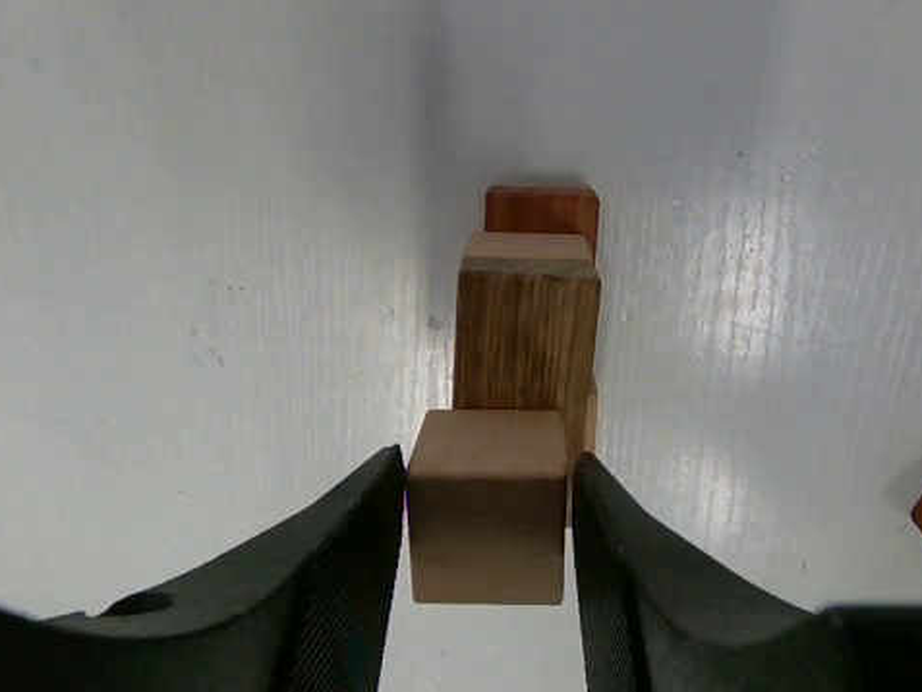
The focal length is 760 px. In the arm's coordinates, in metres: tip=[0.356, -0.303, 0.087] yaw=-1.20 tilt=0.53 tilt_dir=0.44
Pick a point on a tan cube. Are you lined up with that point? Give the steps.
Tan cube: pixel (486, 505)
Going straight down, the gripper lands at: (485, 461)
Error right in the image ~ 0.001 m
Error up in the image ~ -0.004 m
Image right, in the arm's axes = (cos(yaw), sin(yaw)) = (cos(-1.20), sin(-1.20)) = (0.362, -0.932)
Image up, in the arm's axes = (-sin(yaw), cos(yaw)) = (0.932, 0.362)
Move = error right * image right + error up * image up = 0.001 * (0.362, -0.932) + (-0.004) * (0.932, 0.362) = (-0.003, -0.002) m
Goal = tip + move = (0.356, -0.303) + (-0.003, -0.002) = (0.353, -0.305) m
Length of the move = sqrt((-0.003)**2 + (-0.002)**2) = 0.004 m
Lined up (within 0.02 m)? 0.004 < 0.02, so yes
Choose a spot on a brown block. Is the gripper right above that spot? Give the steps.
Brown block: pixel (526, 329)
Going straight down, the gripper lands at: (485, 461)
Error right in the image ~ 0.007 m
Error up in the image ~ 0.021 m
Image right, in the arm's axes = (cos(yaw), sin(yaw)) = (cos(-1.20), sin(-1.20)) = (0.362, -0.932)
Image up, in the arm's axes = (-sin(yaw), cos(yaw)) = (0.932, 0.362)
Move = error right * image right + error up * image up = 0.007 * (0.362, -0.932) + 0.021 * (0.932, 0.362) = (0.022, 0.001) m
Goal = tip + move = (0.356, -0.303) + (0.022, 0.001) = (0.378, -0.302) m
Length of the move = sqrt(0.022**2 + 0.001**2) = 0.022 m
Lined up (within 0.02 m)? 0.022 >= 0.02, so no
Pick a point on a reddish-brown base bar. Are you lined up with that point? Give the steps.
Reddish-brown base bar: pixel (542, 211)
Going straight down, the gripper lands at: (485, 461)
Error right in the image ~ 0.009 m
Error up in the image ~ 0.039 m
Image right, in the arm's axes = (cos(yaw), sin(yaw)) = (cos(-1.20), sin(-1.20)) = (0.362, -0.932)
Image up, in the arm's axes = (-sin(yaw), cos(yaw)) = (0.932, 0.362)
Move = error right * image right + error up * image up = 0.009 * (0.362, -0.932) + 0.039 * (0.932, 0.362) = (0.040, 0.006) m
Goal = tip + move = (0.356, -0.303) + (0.040, 0.006) = (0.396, -0.297) m
Length of the move = sqrt(0.040**2 + 0.006**2) = 0.040 m
Lined up (within 0.02 m)? 0.040 >= 0.02, so no
